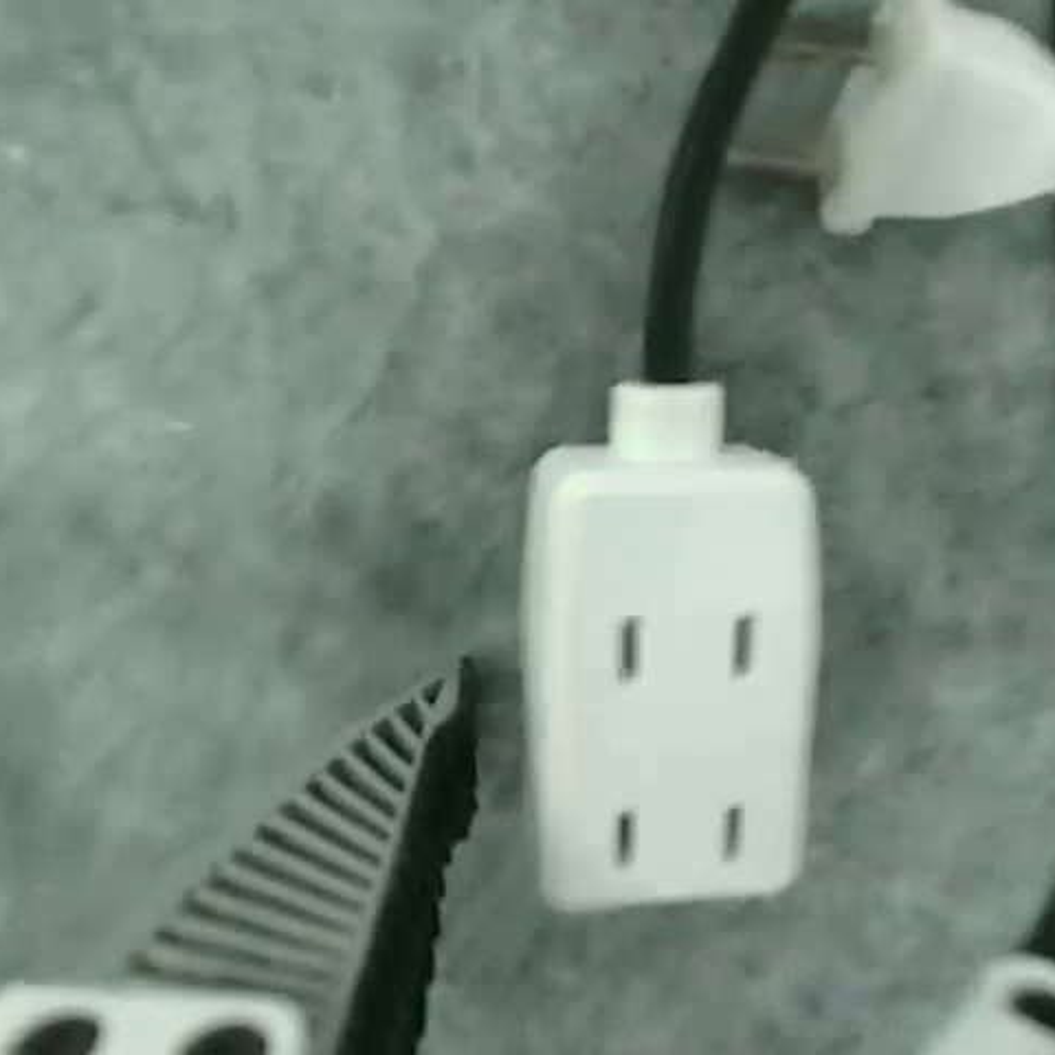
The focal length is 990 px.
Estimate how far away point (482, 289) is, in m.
0.111
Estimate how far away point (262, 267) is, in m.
0.106
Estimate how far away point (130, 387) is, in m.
0.106
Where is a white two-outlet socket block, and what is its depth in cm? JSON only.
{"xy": [671, 669], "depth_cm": 10.3}
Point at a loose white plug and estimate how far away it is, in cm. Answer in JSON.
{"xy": [961, 108], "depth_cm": 10.6}
